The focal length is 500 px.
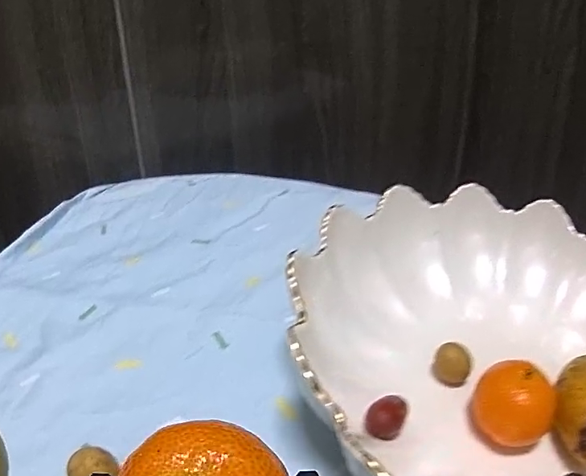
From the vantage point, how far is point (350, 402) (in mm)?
236

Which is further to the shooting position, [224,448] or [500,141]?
[500,141]

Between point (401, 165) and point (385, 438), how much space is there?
50.5cm

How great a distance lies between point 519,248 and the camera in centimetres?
34.3

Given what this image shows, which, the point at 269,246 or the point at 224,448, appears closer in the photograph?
the point at 224,448

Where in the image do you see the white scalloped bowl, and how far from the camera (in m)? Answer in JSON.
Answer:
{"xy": [477, 285], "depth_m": 0.341}

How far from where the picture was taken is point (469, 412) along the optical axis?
0.250 meters

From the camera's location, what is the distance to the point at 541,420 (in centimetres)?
21.4

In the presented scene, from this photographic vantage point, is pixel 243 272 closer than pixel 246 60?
Yes

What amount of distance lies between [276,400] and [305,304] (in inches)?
2.43

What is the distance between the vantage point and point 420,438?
0.764 ft

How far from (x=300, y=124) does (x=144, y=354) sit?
391 mm

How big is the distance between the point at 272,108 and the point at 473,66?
0.954 ft

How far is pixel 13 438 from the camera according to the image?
223 mm

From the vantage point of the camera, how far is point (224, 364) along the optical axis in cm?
28.5

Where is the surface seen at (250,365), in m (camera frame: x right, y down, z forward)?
(-0.025, 0.075, 0.285)

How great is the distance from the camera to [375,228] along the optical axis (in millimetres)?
325

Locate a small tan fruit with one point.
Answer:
(93, 467)

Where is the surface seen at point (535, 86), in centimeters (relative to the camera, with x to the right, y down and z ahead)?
(29.1, -19.3, 52.5)
